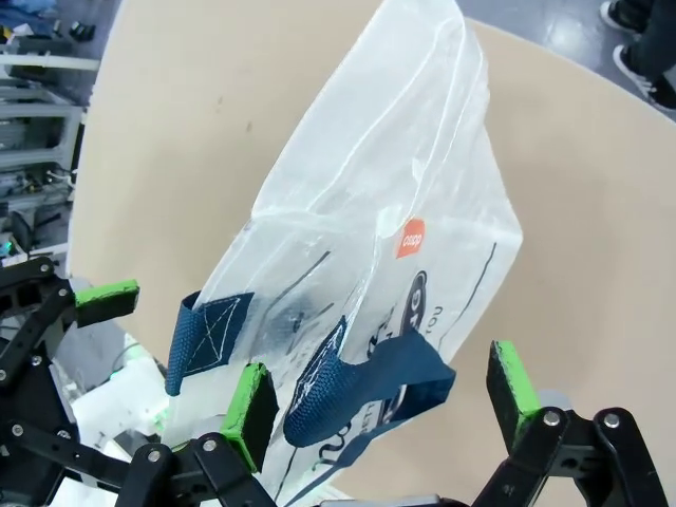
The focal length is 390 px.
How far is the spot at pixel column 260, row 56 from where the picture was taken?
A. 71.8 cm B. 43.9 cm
B
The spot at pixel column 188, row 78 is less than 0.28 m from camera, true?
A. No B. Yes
A
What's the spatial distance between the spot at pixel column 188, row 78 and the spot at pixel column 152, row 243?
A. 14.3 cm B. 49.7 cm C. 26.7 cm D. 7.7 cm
C
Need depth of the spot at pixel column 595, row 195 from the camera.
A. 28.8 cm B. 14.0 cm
A
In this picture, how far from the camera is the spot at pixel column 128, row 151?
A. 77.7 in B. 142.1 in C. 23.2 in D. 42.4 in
C
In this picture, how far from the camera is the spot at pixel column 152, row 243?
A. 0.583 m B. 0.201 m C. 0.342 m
A
